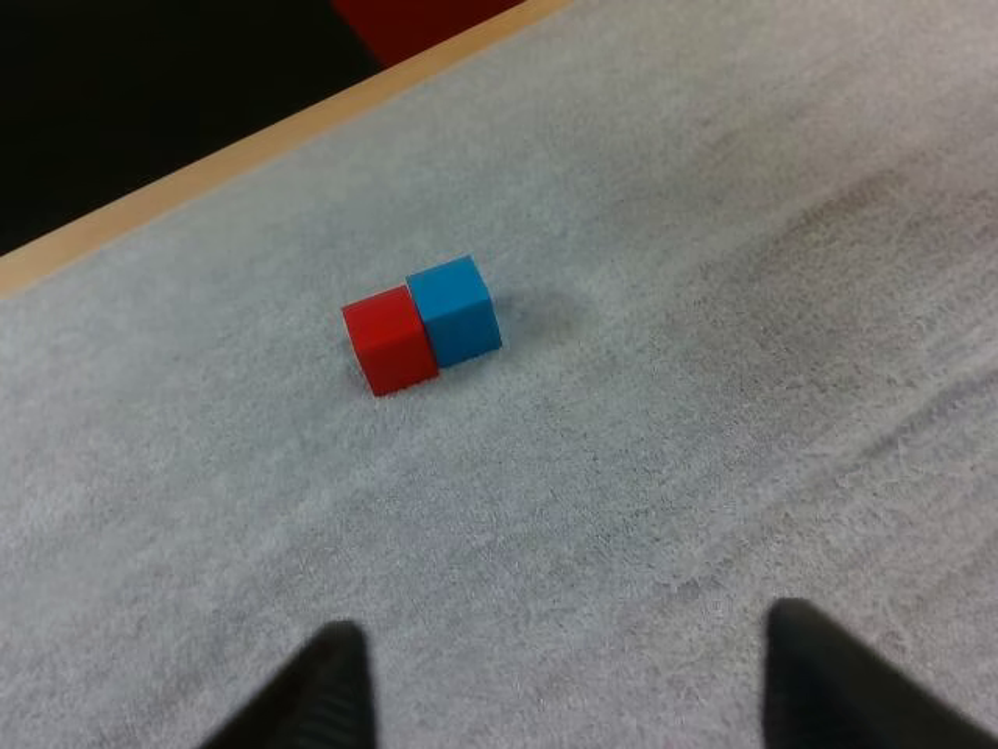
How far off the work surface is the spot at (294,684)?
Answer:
Roughly 12.4 inches.
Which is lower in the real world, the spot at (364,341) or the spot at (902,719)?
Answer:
The spot at (364,341).
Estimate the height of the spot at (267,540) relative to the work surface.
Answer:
Roughly 0.0 inches.
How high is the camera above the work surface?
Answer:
Roughly 15.9 inches.
